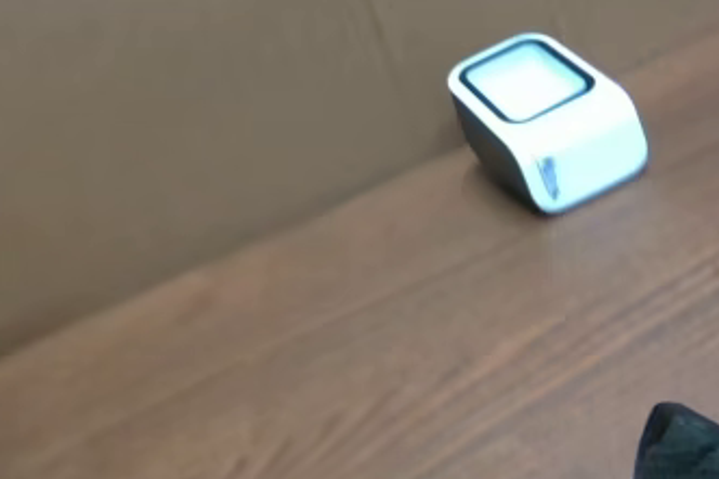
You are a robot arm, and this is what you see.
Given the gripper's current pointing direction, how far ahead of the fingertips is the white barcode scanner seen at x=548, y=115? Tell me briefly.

38.8 centimetres more.

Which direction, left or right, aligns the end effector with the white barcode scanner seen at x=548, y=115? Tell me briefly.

Right, no doubt.

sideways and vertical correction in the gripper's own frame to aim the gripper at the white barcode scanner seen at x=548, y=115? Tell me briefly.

Move 20.1 centimetres to the right and 9.3 centimetres down.

